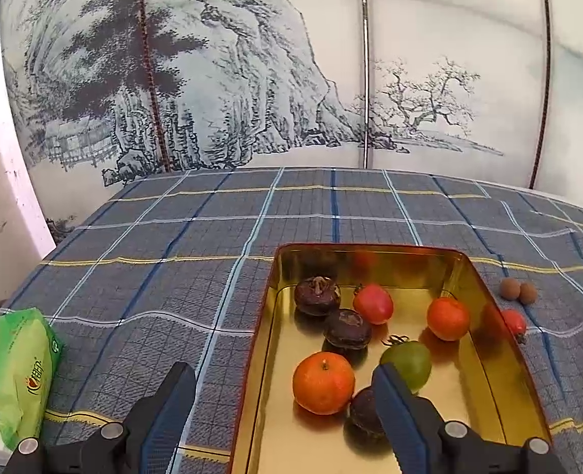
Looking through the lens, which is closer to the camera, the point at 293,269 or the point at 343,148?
the point at 293,269

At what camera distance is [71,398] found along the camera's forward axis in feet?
0.60

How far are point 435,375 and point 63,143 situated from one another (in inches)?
37.92

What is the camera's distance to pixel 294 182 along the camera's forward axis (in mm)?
565

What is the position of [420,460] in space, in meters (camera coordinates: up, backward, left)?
(-0.051, -0.056, -0.032)

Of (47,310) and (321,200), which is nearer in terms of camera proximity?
(47,310)

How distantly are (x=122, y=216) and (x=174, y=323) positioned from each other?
331 millimetres

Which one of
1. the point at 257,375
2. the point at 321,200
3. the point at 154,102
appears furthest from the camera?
the point at 154,102

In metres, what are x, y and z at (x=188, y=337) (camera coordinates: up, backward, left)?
(-0.083, -0.243, 0.087)

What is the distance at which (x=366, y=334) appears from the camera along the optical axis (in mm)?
222

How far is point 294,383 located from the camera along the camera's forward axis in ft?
0.59

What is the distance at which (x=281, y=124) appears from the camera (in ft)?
2.33

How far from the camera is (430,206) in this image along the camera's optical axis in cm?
47.0

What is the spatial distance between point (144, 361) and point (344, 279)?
0.629ft

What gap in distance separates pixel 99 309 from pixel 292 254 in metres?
0.21

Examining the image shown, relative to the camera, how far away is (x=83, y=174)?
2.414 ft

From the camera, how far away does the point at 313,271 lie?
28.6 centimetres

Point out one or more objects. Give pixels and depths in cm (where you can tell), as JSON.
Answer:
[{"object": "green tomato", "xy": [410, 361], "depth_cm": 18.5}, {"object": "gold tin tray", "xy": [515, 363], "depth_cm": 16.0}, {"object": "green tissue pack", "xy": [4, 381]}, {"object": "orange mandarin", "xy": [323, 382], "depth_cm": 17.3}]
